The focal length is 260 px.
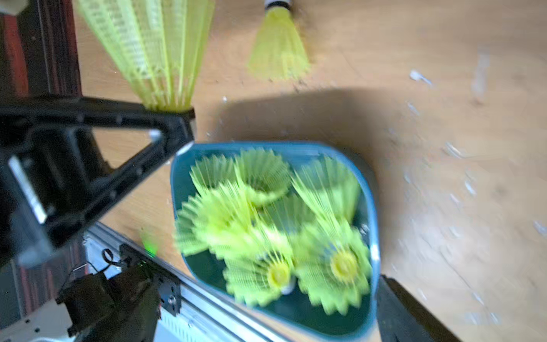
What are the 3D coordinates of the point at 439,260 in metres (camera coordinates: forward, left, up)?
(0.236, -0.140, -0.070)

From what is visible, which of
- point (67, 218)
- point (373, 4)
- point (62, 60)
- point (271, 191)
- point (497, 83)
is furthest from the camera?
point (62, 60)

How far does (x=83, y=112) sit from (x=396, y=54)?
0.228m

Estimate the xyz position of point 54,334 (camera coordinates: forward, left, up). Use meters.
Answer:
(0.364, 0.311, -0.214)

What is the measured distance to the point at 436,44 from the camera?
0.202 meters

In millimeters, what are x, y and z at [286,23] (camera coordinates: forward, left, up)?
(240, -12, 132)

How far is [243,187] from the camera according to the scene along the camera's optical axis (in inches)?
10.51

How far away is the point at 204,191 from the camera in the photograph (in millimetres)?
301

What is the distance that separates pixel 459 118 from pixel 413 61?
0.054 m

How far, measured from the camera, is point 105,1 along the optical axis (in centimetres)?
10.1

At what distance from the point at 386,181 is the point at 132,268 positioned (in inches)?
18.99

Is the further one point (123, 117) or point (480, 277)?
point (480, 277)

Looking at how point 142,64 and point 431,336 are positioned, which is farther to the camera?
point 142,64

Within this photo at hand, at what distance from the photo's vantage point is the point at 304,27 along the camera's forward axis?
0.833 feet

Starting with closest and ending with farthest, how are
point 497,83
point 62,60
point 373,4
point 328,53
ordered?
point 497,83
point 373,4
point 328,53
point 62,60

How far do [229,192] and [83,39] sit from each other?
0.510 m

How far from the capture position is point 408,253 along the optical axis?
0.248m

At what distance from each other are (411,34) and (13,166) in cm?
26.3

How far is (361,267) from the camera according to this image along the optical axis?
0.227m

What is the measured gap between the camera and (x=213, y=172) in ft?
0.994

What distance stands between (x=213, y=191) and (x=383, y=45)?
0.216 m

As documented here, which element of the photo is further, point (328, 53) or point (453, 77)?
point (328, 53)

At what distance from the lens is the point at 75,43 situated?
58.4 centimetres
